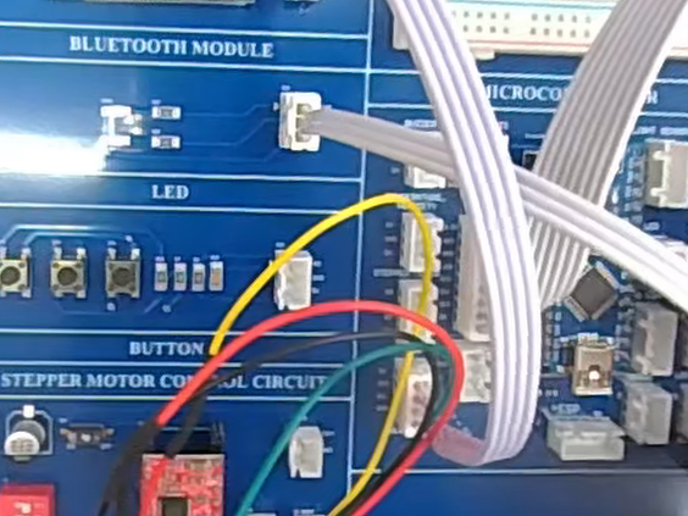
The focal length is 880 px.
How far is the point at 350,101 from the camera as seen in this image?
16.9 centimetres

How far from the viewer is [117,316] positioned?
16.9cm

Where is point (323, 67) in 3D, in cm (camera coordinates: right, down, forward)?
(-0.4, -3.7, 16.7)

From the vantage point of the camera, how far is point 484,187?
0.297ft

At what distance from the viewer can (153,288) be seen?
0.169 metres

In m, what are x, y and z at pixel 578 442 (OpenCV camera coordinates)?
(0.046, 0.036, 0.183)

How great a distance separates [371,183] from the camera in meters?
0.173

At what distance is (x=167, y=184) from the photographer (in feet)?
0.545

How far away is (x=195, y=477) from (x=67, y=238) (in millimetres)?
51

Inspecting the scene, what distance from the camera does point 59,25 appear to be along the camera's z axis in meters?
0.157

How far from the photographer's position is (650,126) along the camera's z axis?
0.180m

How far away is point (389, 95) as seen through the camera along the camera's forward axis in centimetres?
17.0

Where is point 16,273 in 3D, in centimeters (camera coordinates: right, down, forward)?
(-6.2, 0.3, 16.1)
